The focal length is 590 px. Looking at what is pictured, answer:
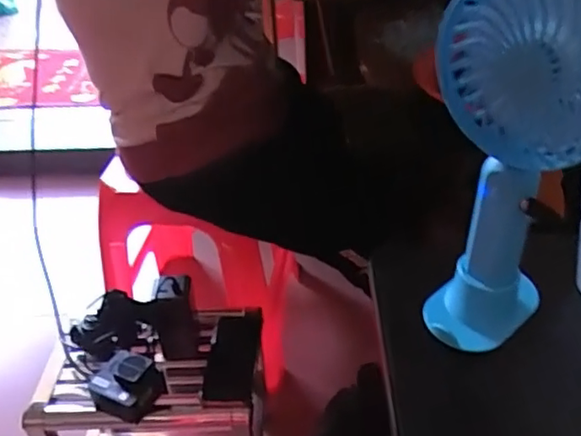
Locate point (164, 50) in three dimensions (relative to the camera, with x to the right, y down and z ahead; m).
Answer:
(-0.175, -0.234, 0.822)

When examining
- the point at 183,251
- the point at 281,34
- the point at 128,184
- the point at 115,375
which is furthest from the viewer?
the point at 281,34

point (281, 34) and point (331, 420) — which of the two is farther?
point (281, 34)

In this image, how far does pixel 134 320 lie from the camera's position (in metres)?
0.935

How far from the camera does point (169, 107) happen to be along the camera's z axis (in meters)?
0.849

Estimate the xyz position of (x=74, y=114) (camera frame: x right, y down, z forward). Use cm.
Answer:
(-77.5, -37.5, 215.3)

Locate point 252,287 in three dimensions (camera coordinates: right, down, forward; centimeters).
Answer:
(-7.5, 14.0, 119.9)

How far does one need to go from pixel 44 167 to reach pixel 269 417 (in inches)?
45.13

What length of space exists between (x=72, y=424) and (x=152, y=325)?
17.8 cm

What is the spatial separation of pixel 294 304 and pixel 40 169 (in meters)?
0.964

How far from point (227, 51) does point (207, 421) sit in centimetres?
53.7

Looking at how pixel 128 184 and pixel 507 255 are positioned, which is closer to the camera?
pixel 507 255

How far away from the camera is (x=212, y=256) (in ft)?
5.279

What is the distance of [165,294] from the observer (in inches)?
32.98

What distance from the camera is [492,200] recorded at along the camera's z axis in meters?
0.328

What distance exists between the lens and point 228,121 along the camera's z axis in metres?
0.872

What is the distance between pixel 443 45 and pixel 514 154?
0.229ft

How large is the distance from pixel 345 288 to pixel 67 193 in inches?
36.78

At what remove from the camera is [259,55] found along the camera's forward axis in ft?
2.976

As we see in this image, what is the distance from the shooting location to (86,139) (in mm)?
2082

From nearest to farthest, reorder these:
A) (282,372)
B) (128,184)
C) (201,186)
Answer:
(201,186) < (128,184) < (282,372)

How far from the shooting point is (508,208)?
1.068 feet

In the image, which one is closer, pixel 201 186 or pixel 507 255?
pixel 507 255
